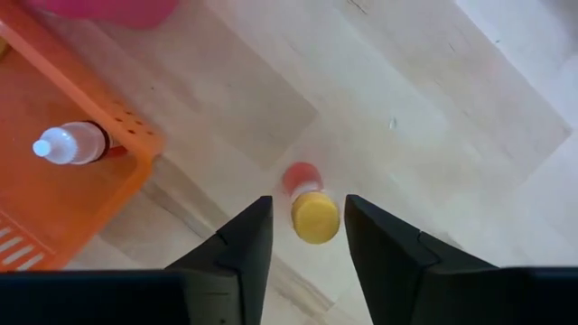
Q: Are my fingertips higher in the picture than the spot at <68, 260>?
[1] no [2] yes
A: 2
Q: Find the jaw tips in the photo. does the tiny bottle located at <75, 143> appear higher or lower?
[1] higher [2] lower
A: 1
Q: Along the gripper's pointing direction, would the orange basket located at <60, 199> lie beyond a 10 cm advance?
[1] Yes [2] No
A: 2
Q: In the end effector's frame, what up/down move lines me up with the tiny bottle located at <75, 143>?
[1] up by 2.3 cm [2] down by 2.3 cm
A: 1
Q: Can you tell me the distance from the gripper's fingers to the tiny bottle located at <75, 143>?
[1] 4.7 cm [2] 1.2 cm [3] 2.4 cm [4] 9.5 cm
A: 4
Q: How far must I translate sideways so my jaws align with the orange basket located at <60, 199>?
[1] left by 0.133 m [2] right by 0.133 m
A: 1
